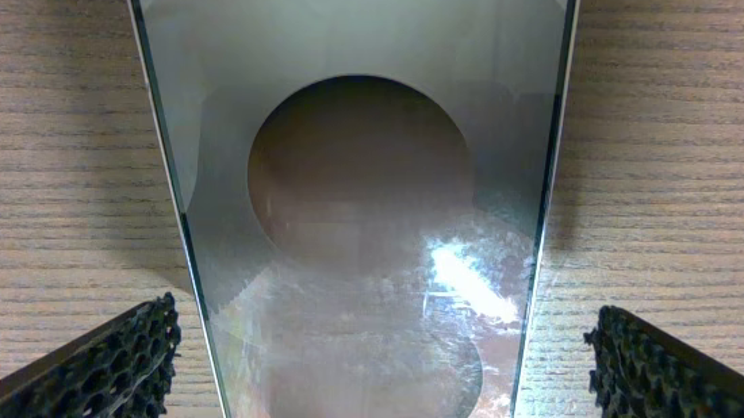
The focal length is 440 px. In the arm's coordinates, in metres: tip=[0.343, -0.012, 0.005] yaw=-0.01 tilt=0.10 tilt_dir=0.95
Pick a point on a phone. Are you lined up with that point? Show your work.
Phone: at (363, 202)
Going straight down, the gripper lands at: (387, 290)
Offset right in the picture ≈ -0.005 m
Offset up in the picture ≈ 0.024 m
Picture right, in the arm's axes = (cos(yaw), sin(yaw)) = (cos(-0.01), sin(-0.01)) = (1.000, -0.010)
Picture up, in the arm's axes = (-sin(yaw), cos(yaw)) = (0.010, 1.000)
Move = offset right * picture right + offset up * picture up = -0.005 * (1.000, -0.010) + 0.024 * (0.010, 1.000) = (-0.005, 0.024) m
Goal = tip + move = (0.343, -0.012) + (-0.005, 0.024) = (0.338, 0.012) m
Distance to move = sqrt((-0.005)^2 + 0.024^2) = 0.025 m
Lined up (within 0.02 m)? 0.025 >= 0.02, so no
